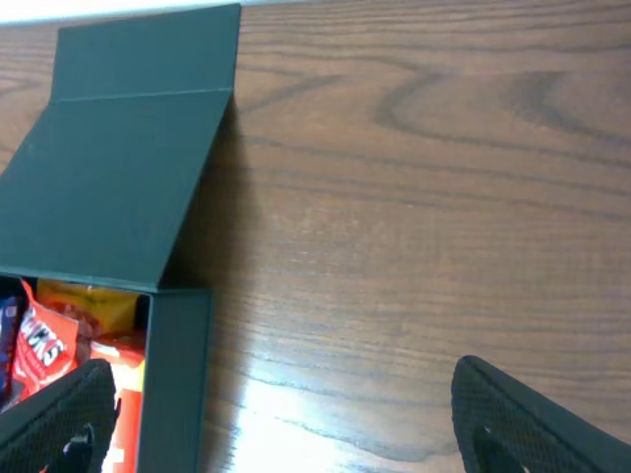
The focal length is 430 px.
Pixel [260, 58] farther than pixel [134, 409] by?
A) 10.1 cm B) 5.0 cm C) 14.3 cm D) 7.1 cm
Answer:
D
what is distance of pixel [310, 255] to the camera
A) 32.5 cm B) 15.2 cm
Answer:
A
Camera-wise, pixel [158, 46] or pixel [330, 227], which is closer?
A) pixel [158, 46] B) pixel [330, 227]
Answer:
B
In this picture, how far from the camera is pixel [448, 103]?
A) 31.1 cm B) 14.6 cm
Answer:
A
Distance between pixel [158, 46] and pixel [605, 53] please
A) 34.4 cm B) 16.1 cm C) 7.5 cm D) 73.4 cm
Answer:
A
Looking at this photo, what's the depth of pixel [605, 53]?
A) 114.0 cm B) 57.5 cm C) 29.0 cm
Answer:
C
